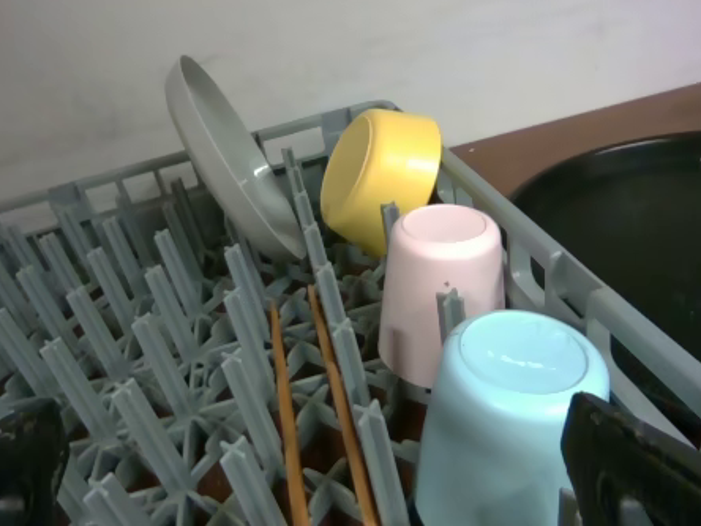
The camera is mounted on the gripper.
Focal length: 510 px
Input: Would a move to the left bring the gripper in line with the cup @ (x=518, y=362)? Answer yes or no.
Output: no
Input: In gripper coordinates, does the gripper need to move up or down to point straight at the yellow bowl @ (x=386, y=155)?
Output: down
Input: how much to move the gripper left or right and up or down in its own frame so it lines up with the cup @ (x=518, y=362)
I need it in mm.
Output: right: 72 mm, then down: 45 mm
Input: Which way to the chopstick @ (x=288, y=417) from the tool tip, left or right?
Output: left
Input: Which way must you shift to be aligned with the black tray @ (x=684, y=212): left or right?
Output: right
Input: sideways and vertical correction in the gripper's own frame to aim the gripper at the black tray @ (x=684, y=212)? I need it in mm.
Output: right: 291 mm, then down: 84 mm
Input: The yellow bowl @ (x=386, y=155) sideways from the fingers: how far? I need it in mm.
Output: right: 47 mm
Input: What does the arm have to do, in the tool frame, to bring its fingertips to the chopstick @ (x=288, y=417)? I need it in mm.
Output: left: 17 mm, then down: 145 mm, then forward: 147 mm
